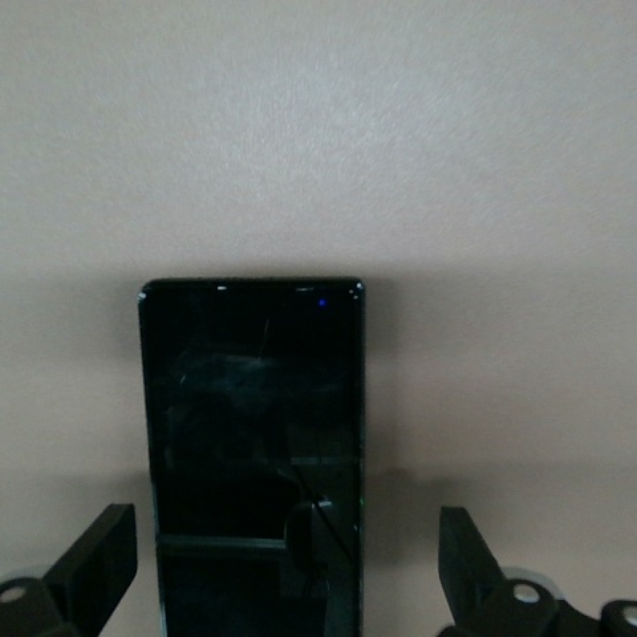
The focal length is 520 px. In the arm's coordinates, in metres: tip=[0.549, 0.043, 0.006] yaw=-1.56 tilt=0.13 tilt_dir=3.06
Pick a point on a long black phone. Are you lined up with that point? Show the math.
Long black phone: at (254, 451)
Spot straight below the gripper: (289, 518)
Gap right in the image ≈ -0.008 m
Gap up in the image ≈ 0.027 m
Image right, in the arm's axes = (cos(yaw), sin(yaw)) = (cos(-1.56), sin(-1.56)) = (0.011, -1.000)
Image up, in the arm's axes = (-sin(yaw), cos(yaw)) = (1.000, 0.011)
Move = gap right · image right + gap up · image up = -0.008 · (0.011, -1.000) + 0.027 · (1.000, 0.011) = (0.027, 0.008) m
New position = tip + move = (0.549, 0.043) + (0.027, 0.008) = (0.576, 0.051) m
Distance to move = √(0.027² + 0.008²) = 0.028 m
Lined up (within 0.02 m)? 0.028 ≥ 0.02, so no
